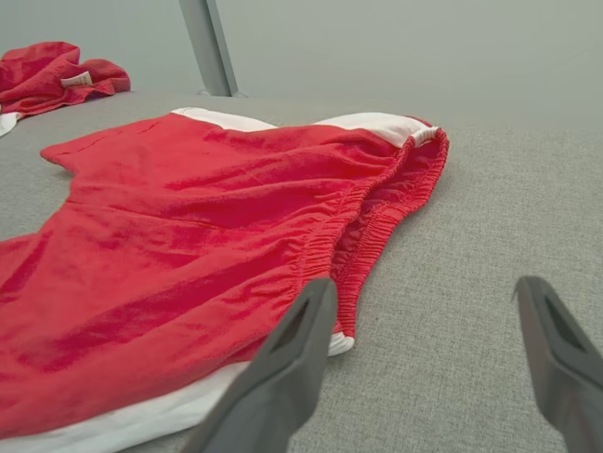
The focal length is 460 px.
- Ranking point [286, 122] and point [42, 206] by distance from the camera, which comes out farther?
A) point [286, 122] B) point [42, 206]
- A
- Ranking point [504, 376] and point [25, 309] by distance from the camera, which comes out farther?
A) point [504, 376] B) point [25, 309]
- B
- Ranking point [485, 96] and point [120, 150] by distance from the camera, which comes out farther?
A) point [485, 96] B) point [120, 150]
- A
